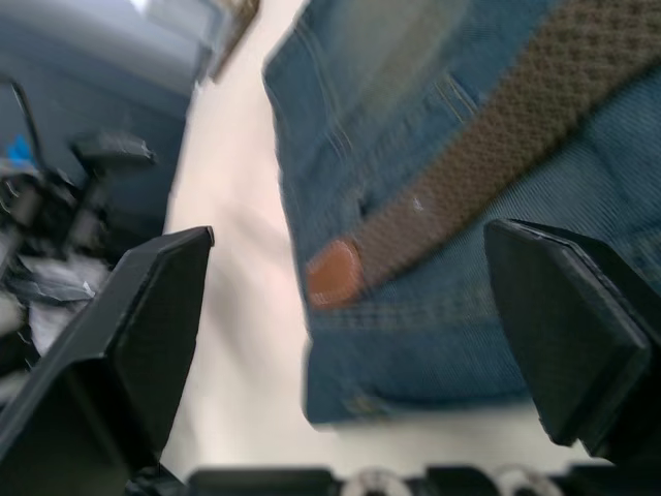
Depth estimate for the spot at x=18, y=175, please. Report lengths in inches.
About 10.1 inches from the camera.
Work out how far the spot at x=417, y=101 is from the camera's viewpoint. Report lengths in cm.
Approximately 23.1 centimeters.
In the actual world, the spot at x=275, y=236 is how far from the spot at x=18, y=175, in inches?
Somewhere around 7.5 inches.
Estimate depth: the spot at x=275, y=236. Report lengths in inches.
Approximately 14.5 inches.
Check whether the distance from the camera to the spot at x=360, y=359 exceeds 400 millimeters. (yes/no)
no
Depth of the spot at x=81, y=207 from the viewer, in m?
The spot at x=81, y=207 sits about 0.263 meters away.
